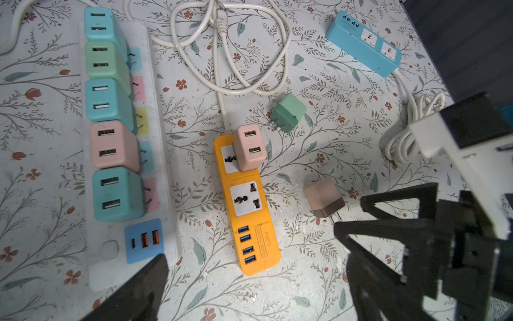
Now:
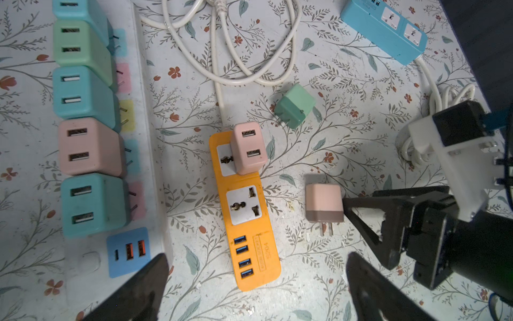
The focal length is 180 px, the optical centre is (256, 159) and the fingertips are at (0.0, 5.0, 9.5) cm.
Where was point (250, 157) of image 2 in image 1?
[252, 154]
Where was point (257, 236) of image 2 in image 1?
[258, 226]
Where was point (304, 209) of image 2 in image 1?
[300, 204]
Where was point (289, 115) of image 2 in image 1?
[284, 120]
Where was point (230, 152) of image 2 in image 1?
[233, 152]
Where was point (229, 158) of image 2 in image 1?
[232, 157]
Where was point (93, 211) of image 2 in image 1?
[120, 198]
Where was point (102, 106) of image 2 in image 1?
[125, 112]
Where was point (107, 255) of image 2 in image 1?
[124, 243]
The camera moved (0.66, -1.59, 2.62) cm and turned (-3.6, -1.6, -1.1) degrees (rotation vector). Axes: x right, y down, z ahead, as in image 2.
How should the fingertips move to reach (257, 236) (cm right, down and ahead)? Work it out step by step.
Same point in image 1: (258, 226)
Lens distortion: small
Without the rotation = (258, 226) rotated by (3.6, 1.6, 1.1) degrees = (262, 214)
Disparity in y = 214 - 236 = -22 px
Pixels from centre = 214 - 159 = 55 px
Depth = (focal length * move down - pixels from centre * move ahead) / disparity = (180 * (-1.59) - 55 * 2.62) / (-22) = (-286.2 - 144.1) / (-22) = -430.3 / (-22) = 19.6 cm
Right of the camera ≈ 0.1 cm
Down from the camera ≈ 7.7 cm
Offset = (right, down, depth) - fingertips = (0.1, 7.7, 19.6) - (0.0, 5.0, 9.5) = (0.1, 2.7, 10.1) cm
Between the fingers? no
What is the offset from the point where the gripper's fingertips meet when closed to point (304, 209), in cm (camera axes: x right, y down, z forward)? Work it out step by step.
Same point in image 1: (300, 204)
Lens distortion: small
Without the rotation = (300, 204) rotated by (3.6, 1.6, 1.1) degrees = (304, 193)
Disparity in y = 193 - 209 = -16 px
Pixels from centre = 193 - 159 = 34 px
Depth = (focal length * move down - pixels from centre * move ahead) / disparity = (180 * (-1.59) - 34 * 2.62) / (-16) = (-286.2 - 89.08) / (-16) = -375.28 / (-16) = 23.5 cm
Right of the camera ≈ 6.3 cm
Down from the camera ≈ 6.0 cm
Offset = (right, down, depth) - fingertips = (6.3, 6.0, 23.5) - (0.0, 5.0, 9.5) = (6.3, 1.0, 14.0) cm
Between the fingers? no
